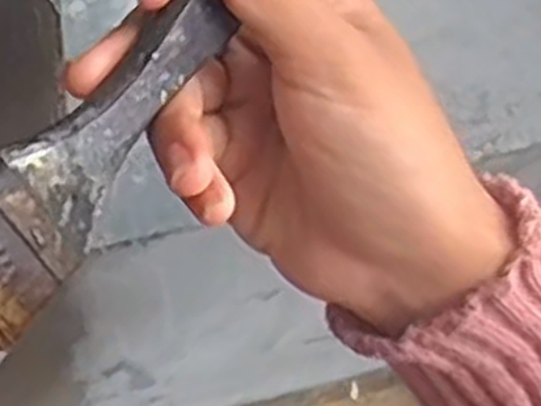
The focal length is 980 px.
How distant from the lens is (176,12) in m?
0.23

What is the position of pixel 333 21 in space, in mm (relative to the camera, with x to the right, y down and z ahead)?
(14, -43, 238)

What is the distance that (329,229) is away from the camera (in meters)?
0.26

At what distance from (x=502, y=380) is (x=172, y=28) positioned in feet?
0.43

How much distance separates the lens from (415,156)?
247 mm

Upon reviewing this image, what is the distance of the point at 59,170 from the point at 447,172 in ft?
0.32

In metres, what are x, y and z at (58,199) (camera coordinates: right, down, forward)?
(-0.046, -0.001, 0.212)

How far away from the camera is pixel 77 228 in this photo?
0.22 m

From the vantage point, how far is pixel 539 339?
27.7 cm

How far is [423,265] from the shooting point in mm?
258

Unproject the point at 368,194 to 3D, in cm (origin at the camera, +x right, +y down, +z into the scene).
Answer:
(2.2, -0.2, 24.4)

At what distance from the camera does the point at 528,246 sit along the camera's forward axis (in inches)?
10.23

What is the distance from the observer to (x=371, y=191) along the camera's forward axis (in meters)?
0.24

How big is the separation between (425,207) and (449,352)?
4.6cm

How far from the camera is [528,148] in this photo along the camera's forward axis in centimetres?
60.0
